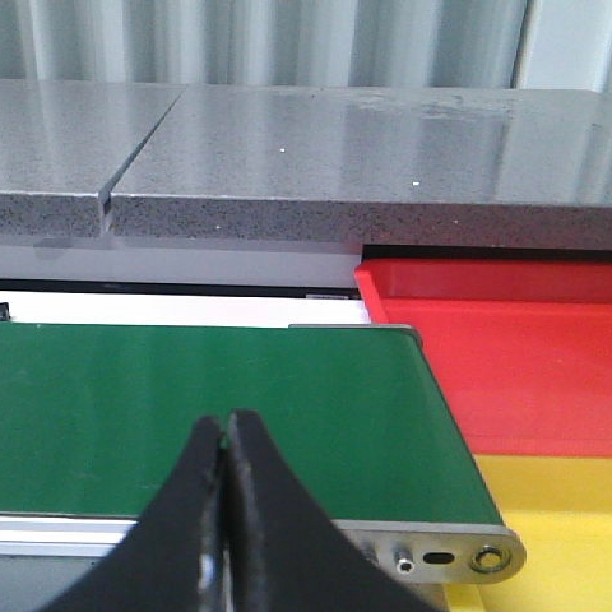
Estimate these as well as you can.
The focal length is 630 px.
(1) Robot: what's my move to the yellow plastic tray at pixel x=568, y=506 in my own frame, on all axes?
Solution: 17.8 cm right, 15.3 cm down and 17.6 cm forward in the gripper frame.
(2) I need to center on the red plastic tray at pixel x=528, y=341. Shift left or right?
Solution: Pretty sure it's right.
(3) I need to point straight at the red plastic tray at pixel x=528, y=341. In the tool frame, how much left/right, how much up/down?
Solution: The alignment correction needed for the red plastic tray at pixel x=528, y=341 in the end effector's frame is 23.4 cm right and 14.0 cm down.
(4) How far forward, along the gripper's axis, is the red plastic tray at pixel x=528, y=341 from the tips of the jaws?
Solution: 35.5 cm in the pointing direction.
